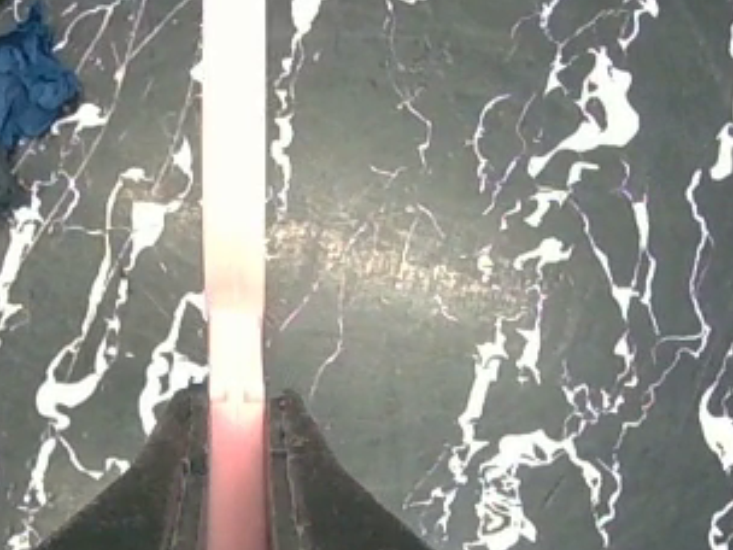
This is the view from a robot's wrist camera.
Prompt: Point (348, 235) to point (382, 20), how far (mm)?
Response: 87

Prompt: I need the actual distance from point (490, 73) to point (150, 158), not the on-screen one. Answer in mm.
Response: 139

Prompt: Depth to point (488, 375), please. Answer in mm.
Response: 380

